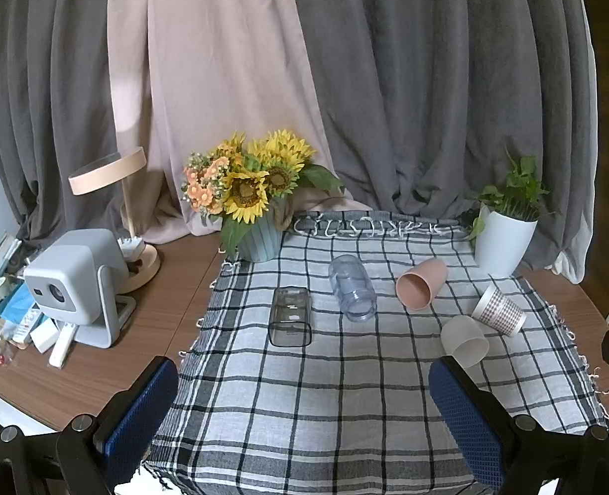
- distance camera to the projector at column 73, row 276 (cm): 38
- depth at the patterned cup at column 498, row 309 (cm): 44
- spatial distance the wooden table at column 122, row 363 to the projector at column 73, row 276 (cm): 18
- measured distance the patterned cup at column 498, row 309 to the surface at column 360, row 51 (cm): 55
